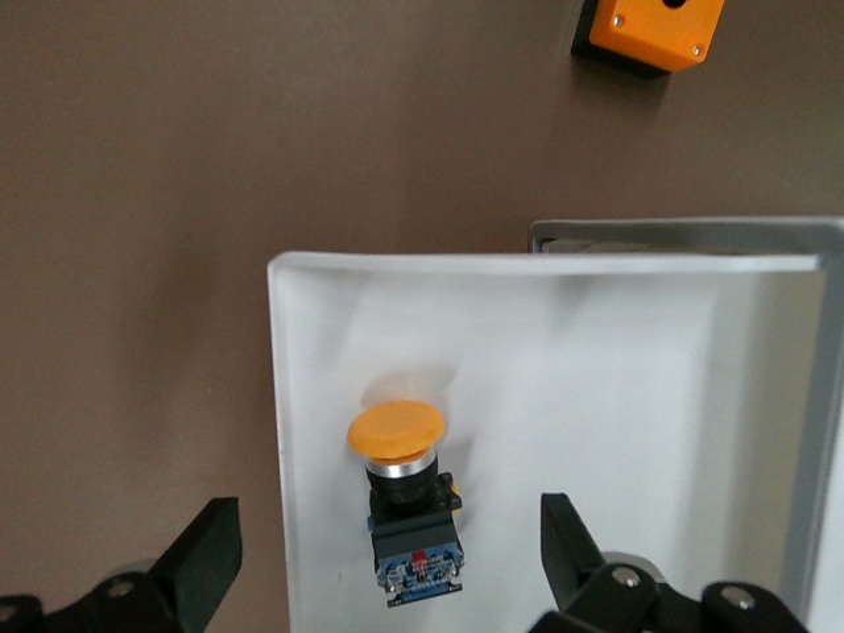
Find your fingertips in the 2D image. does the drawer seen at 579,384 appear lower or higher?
Higher.
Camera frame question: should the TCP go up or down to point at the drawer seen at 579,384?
Up.
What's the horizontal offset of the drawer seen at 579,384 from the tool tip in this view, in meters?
Right by 0.081 m.
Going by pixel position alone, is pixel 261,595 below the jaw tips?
Yes.
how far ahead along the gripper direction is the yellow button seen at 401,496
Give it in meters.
0.043 m.
